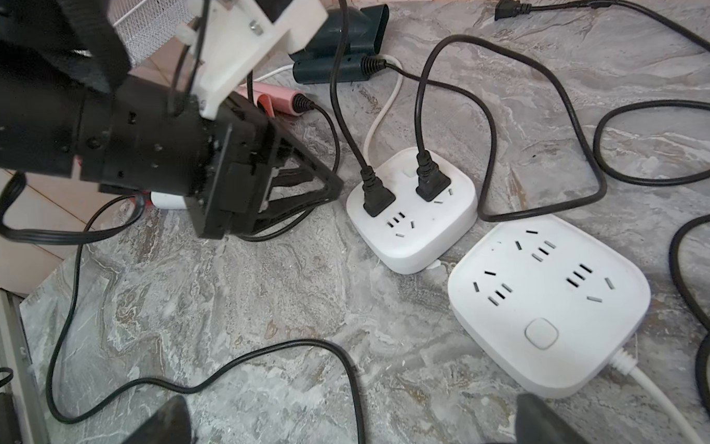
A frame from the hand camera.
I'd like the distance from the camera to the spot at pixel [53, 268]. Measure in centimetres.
Maybe 56.5 centimeters.
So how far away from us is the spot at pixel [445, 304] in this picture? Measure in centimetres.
About 27.5 centimeters.
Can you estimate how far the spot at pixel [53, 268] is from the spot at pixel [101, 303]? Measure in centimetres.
It's about 22.2 centimeters.
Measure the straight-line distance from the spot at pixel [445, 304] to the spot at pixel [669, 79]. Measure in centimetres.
Estimated: 28.2 centimeters.
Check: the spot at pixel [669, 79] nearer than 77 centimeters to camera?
yes
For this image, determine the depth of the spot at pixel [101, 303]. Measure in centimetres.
It's roughly 43.1 centimeters from the lens.
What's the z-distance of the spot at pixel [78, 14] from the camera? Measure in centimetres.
Maybe 13.1 centimeters.
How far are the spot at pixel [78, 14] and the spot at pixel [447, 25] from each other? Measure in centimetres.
Approximately 47.2 centimeters.
